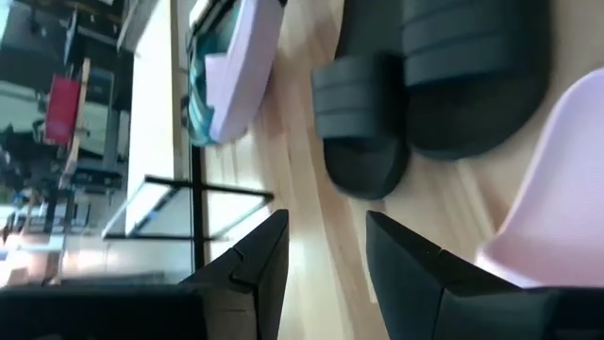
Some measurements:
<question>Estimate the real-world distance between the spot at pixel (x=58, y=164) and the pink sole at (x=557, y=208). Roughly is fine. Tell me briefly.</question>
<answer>roughly 4.2 meters</answer>
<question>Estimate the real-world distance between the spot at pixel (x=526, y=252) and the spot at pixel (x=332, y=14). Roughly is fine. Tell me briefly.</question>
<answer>roughly 0.4 meters</answer>
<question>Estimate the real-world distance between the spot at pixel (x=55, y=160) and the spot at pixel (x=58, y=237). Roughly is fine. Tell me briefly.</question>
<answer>roughly 0.8 meters</answer>
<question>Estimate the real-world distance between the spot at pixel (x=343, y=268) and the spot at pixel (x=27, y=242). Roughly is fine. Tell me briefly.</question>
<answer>roughly 4.0 meters</answer>
